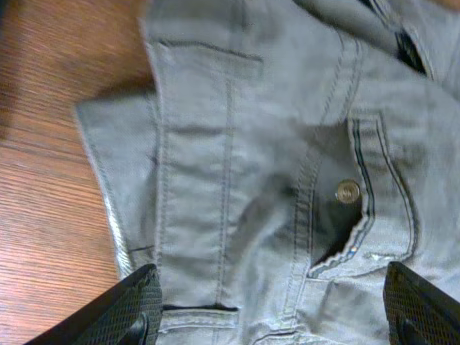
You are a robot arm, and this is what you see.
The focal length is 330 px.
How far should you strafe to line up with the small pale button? Right: 48 mm.
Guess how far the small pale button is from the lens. About 214 mm.
